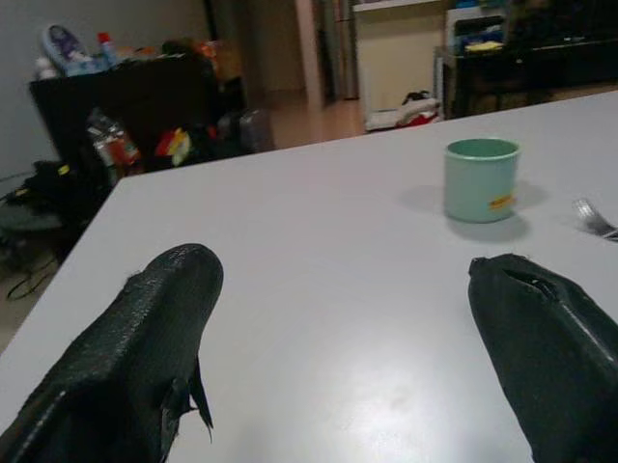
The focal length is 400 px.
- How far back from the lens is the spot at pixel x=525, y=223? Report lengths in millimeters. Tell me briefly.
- The spot at pixel x=525, y=223 sits 402 mm from the camera.
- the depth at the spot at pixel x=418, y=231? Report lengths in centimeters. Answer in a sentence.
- The camera sees the spot at pixel x=418, y=231 at a depth of 41.4 cm.
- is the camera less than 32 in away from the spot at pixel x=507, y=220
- Yep.
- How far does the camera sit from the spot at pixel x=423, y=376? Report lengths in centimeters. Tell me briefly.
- The spot at pixel x=423, y=376 sits 25.6 cm from the camera.
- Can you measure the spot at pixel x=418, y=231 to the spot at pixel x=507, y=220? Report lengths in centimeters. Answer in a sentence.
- The vector from the spot at pixel x=418, y=231 to the spot at pixel x=507, y=220 has a length of 9.4 cm.
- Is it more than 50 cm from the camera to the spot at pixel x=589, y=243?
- Nope.
